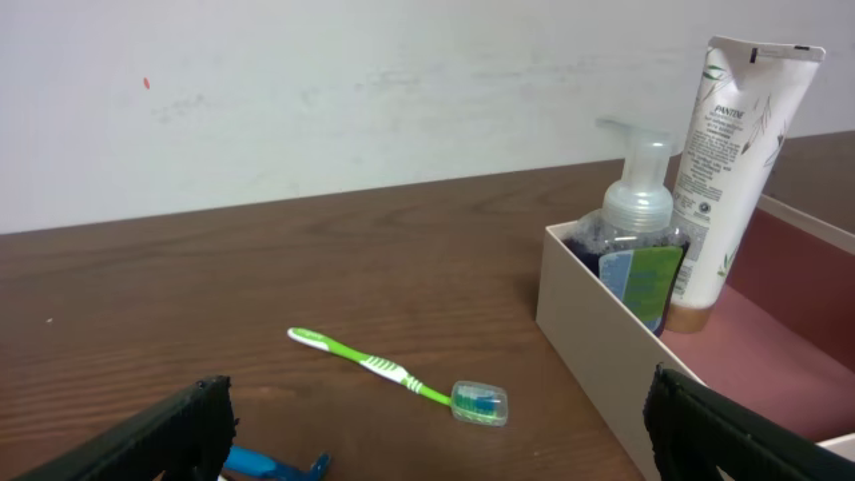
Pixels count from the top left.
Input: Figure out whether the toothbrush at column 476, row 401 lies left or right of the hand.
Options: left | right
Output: right
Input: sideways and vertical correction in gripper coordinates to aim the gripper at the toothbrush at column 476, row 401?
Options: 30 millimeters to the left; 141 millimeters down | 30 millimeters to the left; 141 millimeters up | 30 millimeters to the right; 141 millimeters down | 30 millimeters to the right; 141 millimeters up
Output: 30 millimeters to the right; 141 millimeters down
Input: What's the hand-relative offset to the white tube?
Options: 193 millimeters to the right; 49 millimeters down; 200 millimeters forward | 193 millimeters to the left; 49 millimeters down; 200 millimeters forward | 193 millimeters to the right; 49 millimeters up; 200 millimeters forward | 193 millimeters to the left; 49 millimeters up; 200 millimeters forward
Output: 193 millimeters to the right; 49 millimeters up; 200 millimeters forward
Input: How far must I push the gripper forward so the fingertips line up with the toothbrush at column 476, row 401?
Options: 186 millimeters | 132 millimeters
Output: 132 millimeters
